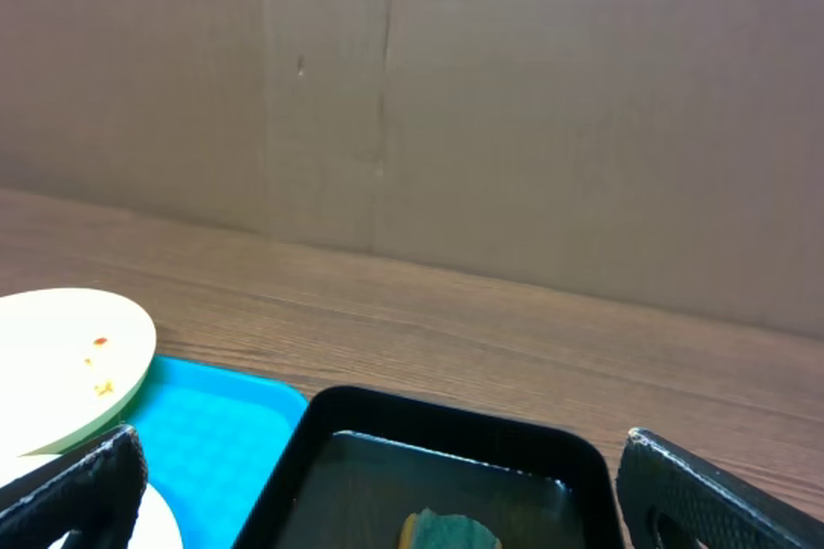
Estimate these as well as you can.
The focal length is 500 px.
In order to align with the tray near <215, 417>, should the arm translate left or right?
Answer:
Left
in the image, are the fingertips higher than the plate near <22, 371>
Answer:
No
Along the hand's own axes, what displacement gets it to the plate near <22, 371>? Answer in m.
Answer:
Left: 0.275 meters, down: 0.154 meters, forward: 0.237 meters
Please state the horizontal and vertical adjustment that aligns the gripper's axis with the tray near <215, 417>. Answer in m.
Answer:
Left: 0.119 meters, down: 0.173 meters
